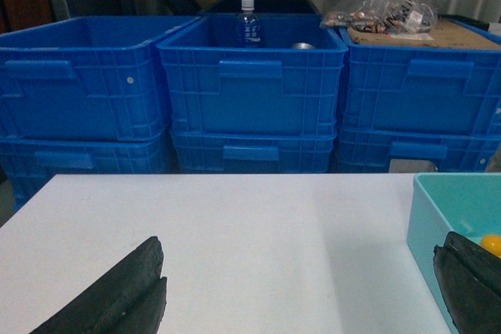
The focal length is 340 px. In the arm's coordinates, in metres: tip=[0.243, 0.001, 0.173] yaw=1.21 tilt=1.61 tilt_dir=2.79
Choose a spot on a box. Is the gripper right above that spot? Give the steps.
Box: at (428, 215)
Where the gripper would land: below the picture
Offset right in the picture ≈ 0.163 m
Offset up in the picture ≈ 0.222 m
Picture right, in the arm's axes = (cos(yaw), sin(yaw)) = (cos(1.21), sin(1.21)) = (0.353, 0.936)
Picture up, in the arm's axes = (-sin(yaw), cos(yaw)) = (-0.936, 0.353)
Move = offset right · picture right + offset up · picture up = 0.163 · (0.353, 0.936) + 0.222 · (-0.936, 0.353) = (-0.150, 0.231) m
Goal = tip + move = (0.243, 0.001) + (-0.150, 0.231) = (0.093, 0.232) m
Length of the move = √((-0.150)² + 0.231²) = 0.275 m
Lined up (within 0.02 m)? 0.275 ≥ 0.02, so no
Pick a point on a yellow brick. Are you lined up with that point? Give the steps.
Yellow brick: at (497, 246)
Where the gripper would land: below the picture
Offset right in the picture ≈ 0.235 m
Offset up in the picture ≈ 0.201 m
Picture right, in the arm's axes = (cos(yaw), sin(yaw)) = (cos(1.21), sin(1.21)) = (0.353, 0.936)
Picture up, in the arm's axes = (-sin(yaw), cos(yaw)) = (-0.936, 0.353)
Move = offset right · picture right + offset up · picture up = 0.235 · (0.353, 0.936) + 0.201 · (-0.936, 0.353) = (-0.105, 0.291) m
Goal = tip + move = (0.243, 0.001) + (-0.105, 0.291) = (0.138, 0.292) m
Length of the move = √((-0.105)² + 0.291²) = 0.309 m
Lined up (within 0.02 m)? 0.309 ≥ 0.02, so no
